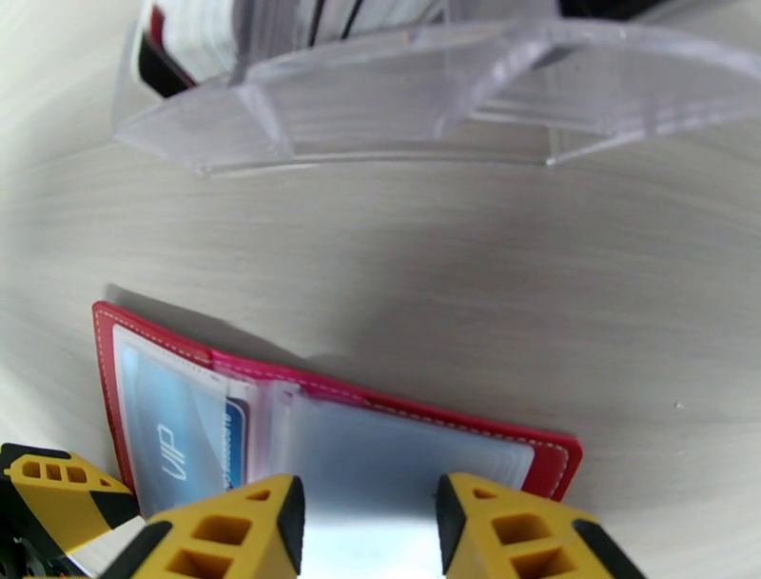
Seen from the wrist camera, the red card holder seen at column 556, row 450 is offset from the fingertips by 4.1 cm right.
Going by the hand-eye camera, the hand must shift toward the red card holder up.
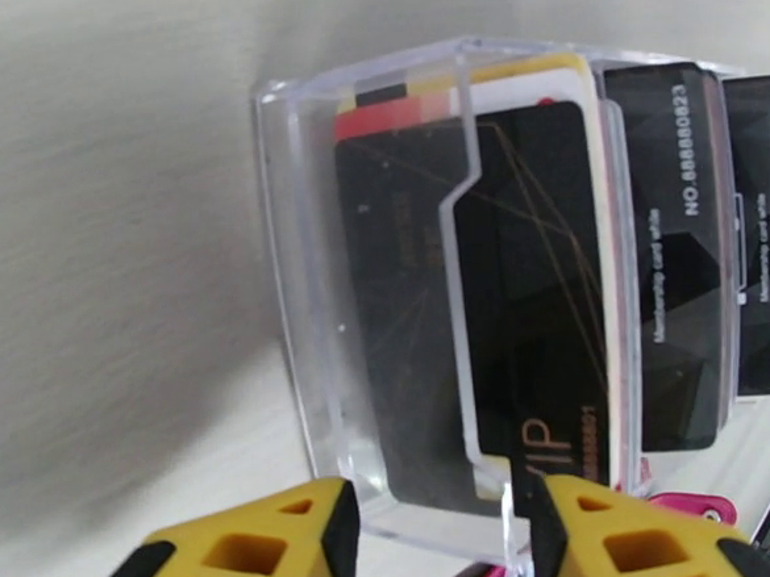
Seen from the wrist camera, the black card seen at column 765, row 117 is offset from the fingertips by 8.7 cm right.
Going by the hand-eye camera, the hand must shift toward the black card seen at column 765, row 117 up.
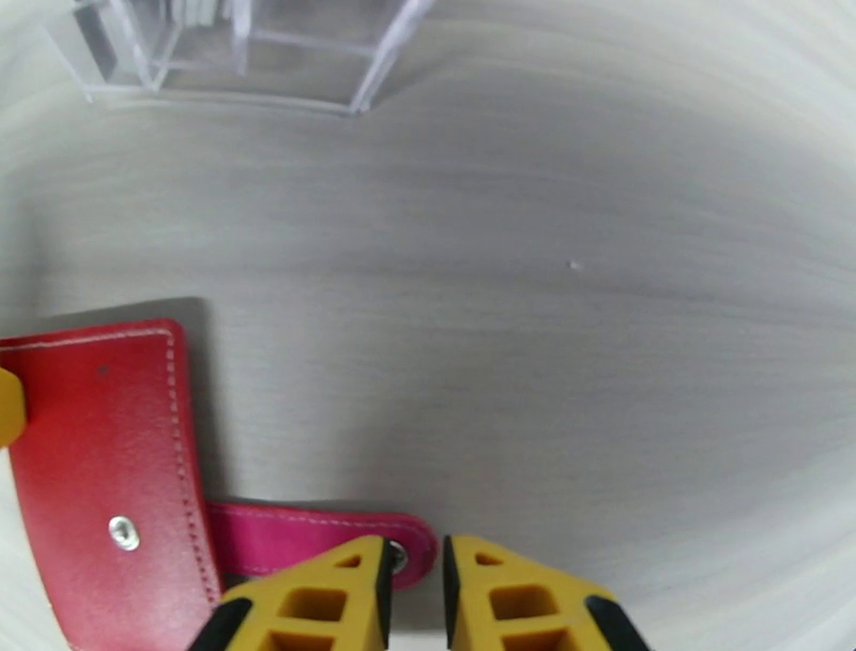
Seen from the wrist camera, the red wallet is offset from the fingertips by 8.2 cm left.
